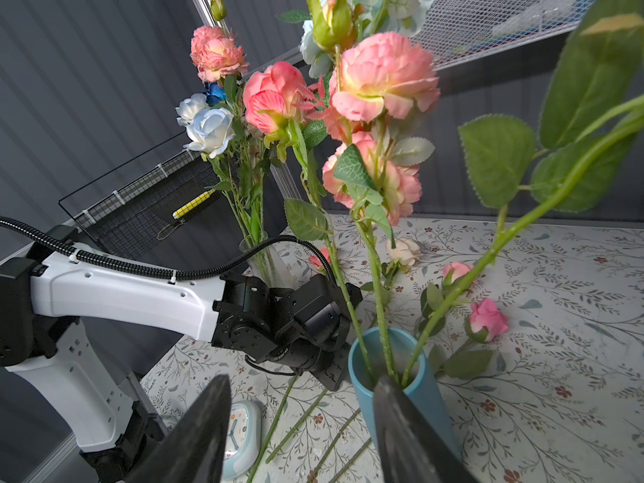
point-to-point distance the spot at pixel (x=84, y=289)–the spot at pixel (x=543, y=143) (mm) = 372
the spot at pixel (x=84, y=289) range from camera (mm) = 258
further back: the spot at pixel (x=393, y=73) or the spot at pixel (x=203, y=416) = spot at pixel (x=393, y=73)
